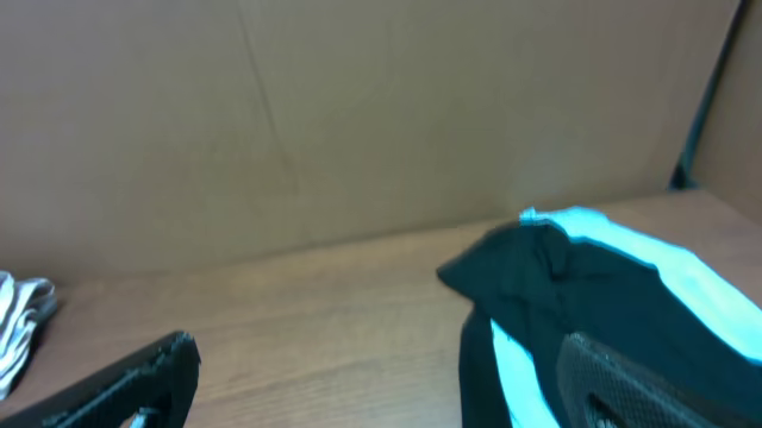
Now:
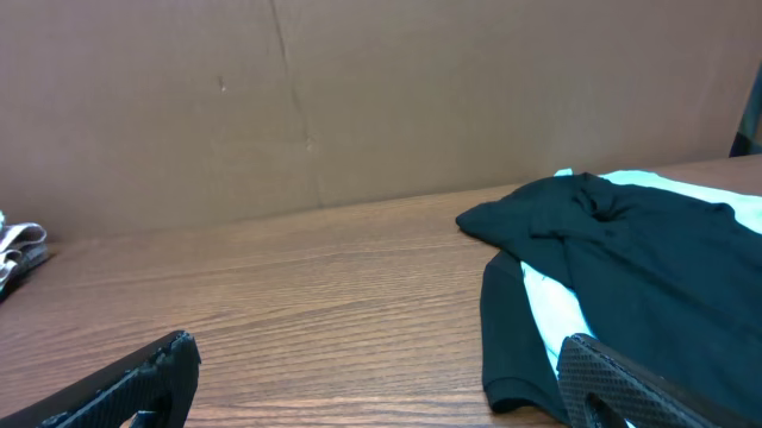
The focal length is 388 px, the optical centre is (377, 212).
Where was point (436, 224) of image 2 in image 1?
[419, 270]
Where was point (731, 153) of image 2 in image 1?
[669, 186]
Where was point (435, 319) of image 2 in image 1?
[423, 380]
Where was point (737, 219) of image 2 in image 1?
[662, 282]
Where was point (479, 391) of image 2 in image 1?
out of view
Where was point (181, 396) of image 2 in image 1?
on the gripper
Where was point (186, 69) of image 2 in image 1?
[180, 140]
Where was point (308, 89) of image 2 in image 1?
[298, 153]
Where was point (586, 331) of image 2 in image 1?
[542, 398]
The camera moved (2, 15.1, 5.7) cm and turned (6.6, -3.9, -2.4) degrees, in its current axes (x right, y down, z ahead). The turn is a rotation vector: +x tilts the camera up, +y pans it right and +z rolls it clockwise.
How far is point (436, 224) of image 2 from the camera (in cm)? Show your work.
Match in image 1: (419, 270)
Lens distortion: small
Without the rotation = (419, 270) rotated by (-6.6, 3.9, 2.4) degrees = (444, 320)
Shift in y = 320 - 224 = 96 px
Pixels from centre = 320 - 212 = 108 px
Depth = (focal length * move down - pixels from centre * move ahead) / shift = (388 * 15.1 - 108 * 5.7) / 96 = (5858.8 - 615.6) / 96 = 5243.2 / 96 = 54.6 cm
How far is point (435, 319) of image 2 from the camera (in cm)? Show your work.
Match in image 1: (423, 380)
Lens distortion: small
Without the rotation = (423, 380) rotated by (-6.6, 3.9, 2.4) degrees = (445, 441)
Shift in y = 441 - 319 = 122 px
Pixels from centre = 441 - 212 = 229 px
Depth = (focal length * move down - pixels from centre * move ahead) / shift = (388 * 15.1 - 229 * 5.7) / 122 = (5858.8 - 1305.3) / 122 = 4553.5 / 122 = 37.3 cm
